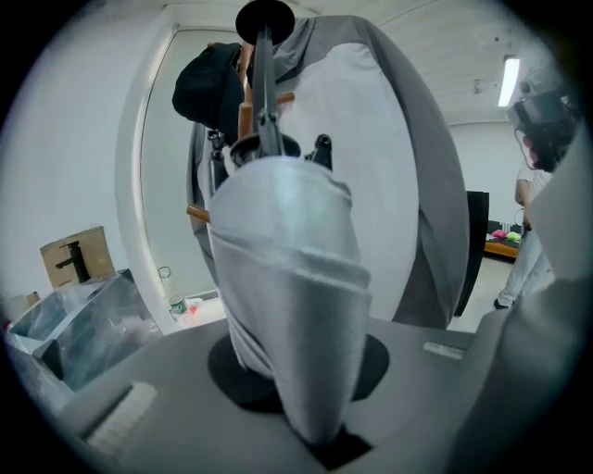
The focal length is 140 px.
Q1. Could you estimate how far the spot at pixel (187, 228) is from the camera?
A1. I'd say 65.4 centimetres.

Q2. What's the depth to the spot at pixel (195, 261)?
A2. It's about 68.2 centimetres away.

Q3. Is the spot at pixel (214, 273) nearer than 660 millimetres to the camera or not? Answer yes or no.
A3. yes

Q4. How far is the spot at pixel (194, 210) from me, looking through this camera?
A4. Estimated at 17.9 centimetres.

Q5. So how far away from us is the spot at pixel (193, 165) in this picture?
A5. Approximately 29.0 centimetres.

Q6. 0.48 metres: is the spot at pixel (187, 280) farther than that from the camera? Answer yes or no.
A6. yes

